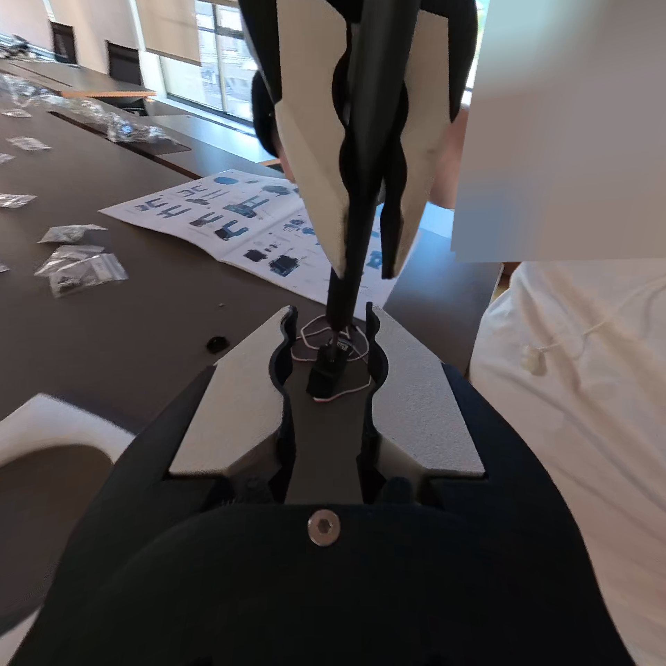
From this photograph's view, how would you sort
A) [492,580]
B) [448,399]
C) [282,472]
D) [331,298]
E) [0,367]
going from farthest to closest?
[0,367], [282,472], [331,298], [448,399], [492,580]

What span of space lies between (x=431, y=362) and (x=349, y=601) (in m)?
0.068

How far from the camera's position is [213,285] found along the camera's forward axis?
0.317m

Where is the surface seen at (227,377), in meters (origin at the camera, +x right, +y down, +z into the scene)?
(-0.034, 0.014, 0.089)

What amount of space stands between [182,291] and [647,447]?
1.274ft

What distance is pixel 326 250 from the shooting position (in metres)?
0.108

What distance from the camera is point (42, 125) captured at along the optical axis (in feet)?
1.968

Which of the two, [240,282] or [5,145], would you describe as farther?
[5,145]

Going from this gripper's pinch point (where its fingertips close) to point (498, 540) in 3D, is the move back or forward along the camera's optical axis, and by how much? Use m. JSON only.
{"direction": "back", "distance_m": 0.101}

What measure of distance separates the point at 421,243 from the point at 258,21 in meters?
0.419

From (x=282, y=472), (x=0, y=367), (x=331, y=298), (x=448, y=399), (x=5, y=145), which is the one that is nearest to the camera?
(x=448, y=399)

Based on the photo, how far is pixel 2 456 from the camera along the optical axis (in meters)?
0.166

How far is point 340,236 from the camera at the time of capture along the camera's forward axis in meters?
0.103

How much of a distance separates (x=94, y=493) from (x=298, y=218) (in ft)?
1.366

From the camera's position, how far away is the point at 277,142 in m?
0.143

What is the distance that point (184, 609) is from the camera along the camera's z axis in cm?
4.1

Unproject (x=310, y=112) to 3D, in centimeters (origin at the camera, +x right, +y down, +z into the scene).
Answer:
(-0.8, -7.7, 9.8)

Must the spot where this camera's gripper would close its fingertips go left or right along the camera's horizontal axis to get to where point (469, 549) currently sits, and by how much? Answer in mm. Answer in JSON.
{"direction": "right", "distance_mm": 24}

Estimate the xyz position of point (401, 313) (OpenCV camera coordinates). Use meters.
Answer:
(0.082, -0.023, 0.332)

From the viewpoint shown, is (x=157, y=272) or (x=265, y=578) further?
(x=157, y=272)

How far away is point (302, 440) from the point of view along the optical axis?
0.682ft

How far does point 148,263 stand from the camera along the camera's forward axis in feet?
1.071

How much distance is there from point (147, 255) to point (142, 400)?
209mm

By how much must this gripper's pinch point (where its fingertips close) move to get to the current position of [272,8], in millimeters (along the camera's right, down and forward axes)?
(-20, -97, -57)

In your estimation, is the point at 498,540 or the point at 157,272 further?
the point at 157,272

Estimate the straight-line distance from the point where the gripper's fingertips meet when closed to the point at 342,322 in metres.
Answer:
0.016

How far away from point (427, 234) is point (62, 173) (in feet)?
2.032
